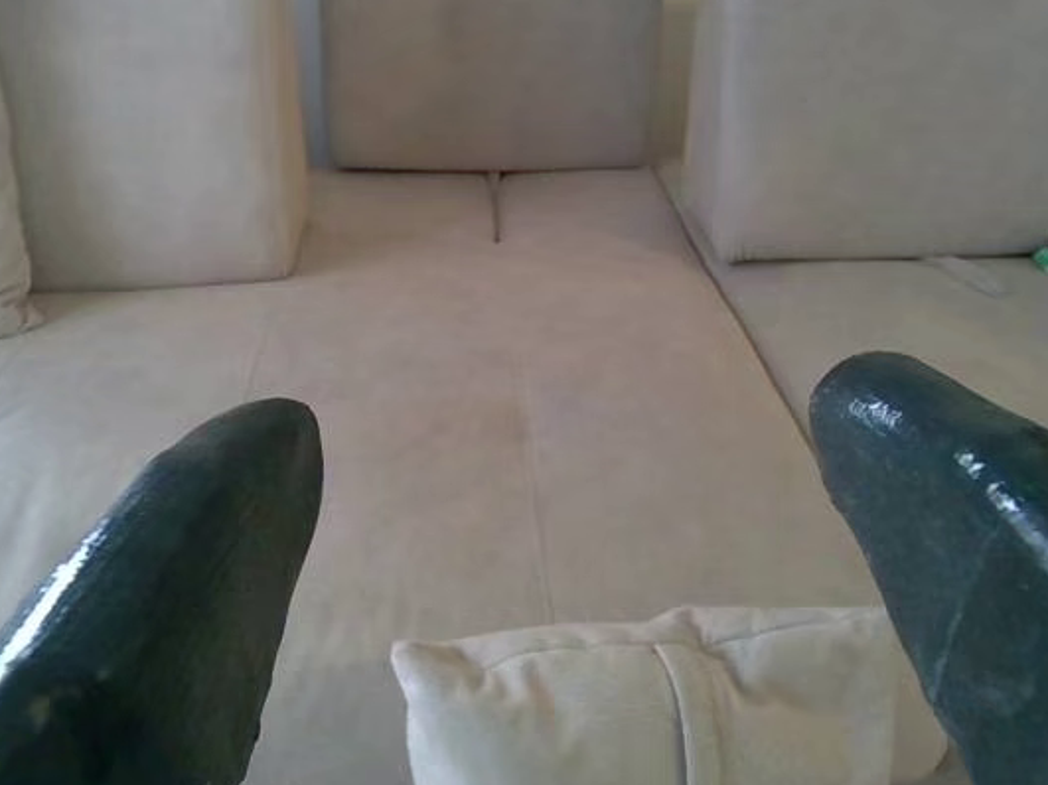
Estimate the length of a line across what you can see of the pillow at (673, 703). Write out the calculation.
Physical size ≈ 27.4 cm
Edges: (407, 703), (893, 703)
Size in the image = 893 − 407 = 486 px
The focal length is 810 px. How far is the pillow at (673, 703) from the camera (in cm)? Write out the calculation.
Distance from the camera = focal length × physical size / size in the image = 810 × 27.4 / 486 = 45.7 cm
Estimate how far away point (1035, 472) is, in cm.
6.8
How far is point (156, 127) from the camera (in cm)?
96.4
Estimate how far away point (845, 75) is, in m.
1.016
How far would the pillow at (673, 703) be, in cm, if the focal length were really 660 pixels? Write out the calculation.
Distance from the camera = focal length × physical size / size in the image = 660 × 27.4 / 486 = 37.2 cm
